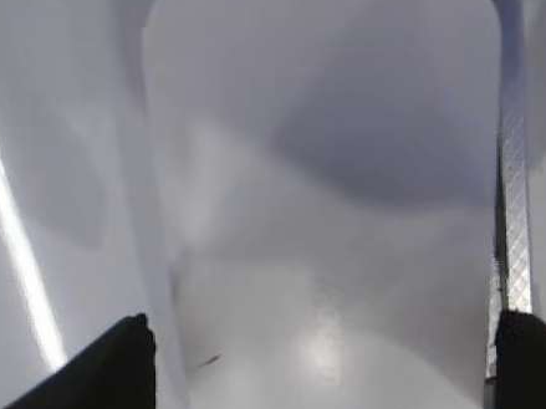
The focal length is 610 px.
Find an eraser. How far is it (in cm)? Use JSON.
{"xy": [321, 248], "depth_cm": 11.3}
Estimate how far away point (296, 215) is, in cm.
11.1
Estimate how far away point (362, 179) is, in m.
0.109
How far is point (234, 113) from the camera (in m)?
0.107
